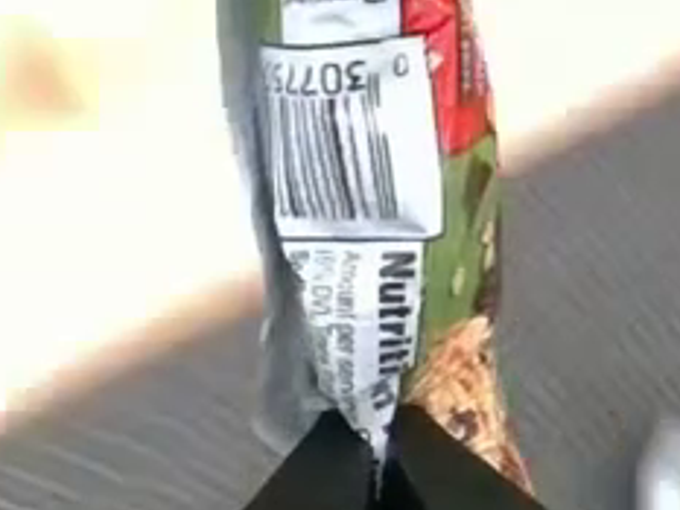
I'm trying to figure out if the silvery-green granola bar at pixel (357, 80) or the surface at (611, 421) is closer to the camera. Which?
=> silvery-green granola bar at pixel (357, 80)
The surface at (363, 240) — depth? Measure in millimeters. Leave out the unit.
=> 95
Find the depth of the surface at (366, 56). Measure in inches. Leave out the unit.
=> 3.7
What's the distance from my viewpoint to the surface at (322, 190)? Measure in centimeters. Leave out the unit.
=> 9.5
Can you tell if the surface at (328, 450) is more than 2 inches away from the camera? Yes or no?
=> Yes
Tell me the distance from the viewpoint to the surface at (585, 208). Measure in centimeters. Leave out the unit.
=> 27.5
